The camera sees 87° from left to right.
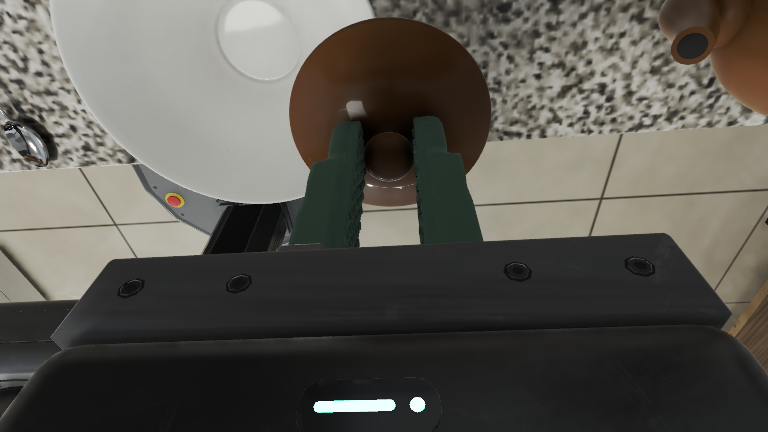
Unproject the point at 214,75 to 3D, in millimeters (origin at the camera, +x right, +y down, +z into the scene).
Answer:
(-128, -106, 306)

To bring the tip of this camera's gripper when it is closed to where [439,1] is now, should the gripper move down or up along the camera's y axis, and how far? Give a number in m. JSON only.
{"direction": "up", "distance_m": 0.124}

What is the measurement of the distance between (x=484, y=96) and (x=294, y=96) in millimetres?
77

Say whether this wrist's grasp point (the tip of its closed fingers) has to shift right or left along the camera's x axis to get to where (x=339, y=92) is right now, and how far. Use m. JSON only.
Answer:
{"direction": "left", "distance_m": 0.019}

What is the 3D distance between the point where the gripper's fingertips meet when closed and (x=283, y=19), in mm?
188

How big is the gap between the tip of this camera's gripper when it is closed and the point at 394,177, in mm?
17

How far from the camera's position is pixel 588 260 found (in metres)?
0.072

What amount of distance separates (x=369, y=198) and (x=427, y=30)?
3.06 inches

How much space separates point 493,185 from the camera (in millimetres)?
1324

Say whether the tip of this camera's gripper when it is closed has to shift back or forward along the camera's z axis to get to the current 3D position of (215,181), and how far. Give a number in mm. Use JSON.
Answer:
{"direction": "forward", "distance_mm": 137}

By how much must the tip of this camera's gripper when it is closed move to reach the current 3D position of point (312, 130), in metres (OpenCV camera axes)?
(-0.032, -0.006, 0.007)

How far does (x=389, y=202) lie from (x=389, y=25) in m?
0.079

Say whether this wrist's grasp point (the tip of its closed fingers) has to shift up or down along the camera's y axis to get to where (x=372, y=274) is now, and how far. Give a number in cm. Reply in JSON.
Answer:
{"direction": "down", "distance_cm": 4.0}

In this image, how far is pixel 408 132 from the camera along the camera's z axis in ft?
0.527

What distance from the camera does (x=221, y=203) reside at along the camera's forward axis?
1059 millimetres

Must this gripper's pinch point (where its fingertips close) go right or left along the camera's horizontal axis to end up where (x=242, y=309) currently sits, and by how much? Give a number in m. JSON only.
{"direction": "left", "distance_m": 0.026}

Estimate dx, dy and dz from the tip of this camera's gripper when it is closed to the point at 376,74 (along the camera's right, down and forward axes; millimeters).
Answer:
(-5, -23, -11)

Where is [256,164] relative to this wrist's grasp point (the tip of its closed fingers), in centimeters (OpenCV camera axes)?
(-9.8, -0.9, 14.5)

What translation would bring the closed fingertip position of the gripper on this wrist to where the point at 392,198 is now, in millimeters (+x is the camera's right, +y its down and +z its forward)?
(2, 21, 30)

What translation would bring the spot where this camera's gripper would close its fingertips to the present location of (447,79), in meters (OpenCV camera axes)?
(0.022, -0.022, -0.007)
